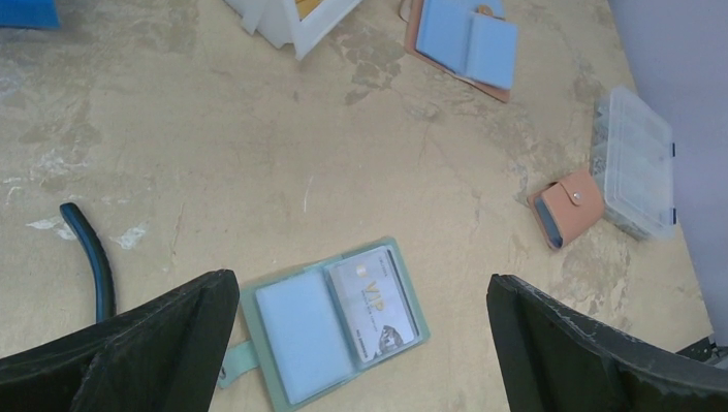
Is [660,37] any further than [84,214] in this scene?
Yes

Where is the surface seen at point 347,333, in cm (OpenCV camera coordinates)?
(-1.4, 10.9, 38.5)

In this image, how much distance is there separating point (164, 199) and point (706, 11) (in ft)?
2.76

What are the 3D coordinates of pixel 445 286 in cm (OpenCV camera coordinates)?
(8.5, 8.4, 45.9)

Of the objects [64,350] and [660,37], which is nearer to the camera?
[64,350]

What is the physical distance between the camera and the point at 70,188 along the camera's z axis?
0.33 metres

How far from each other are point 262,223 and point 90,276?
13.1cm

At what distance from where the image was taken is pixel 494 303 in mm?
139

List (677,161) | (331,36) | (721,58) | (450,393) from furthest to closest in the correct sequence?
1. (677,161)
2. (721,58)
3. (331,36)
4. (450,393)

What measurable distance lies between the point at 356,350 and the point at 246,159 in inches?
7.56

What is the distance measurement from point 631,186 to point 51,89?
25.92 inches

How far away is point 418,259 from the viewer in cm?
45.2

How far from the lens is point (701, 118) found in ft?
2.31

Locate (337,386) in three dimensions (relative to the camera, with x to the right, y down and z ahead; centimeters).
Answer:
(-2.2, 15.2, 37.5)

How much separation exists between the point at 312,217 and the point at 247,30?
187 millimetres

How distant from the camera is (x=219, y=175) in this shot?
382mm

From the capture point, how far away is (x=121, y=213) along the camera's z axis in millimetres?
341

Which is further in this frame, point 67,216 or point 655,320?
point 655,320

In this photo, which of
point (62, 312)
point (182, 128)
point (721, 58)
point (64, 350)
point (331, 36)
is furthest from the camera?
point (721, 58)

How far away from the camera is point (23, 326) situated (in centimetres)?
29.8

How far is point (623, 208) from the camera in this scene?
1.895 feet

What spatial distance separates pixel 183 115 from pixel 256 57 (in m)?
0.09

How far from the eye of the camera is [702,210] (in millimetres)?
712
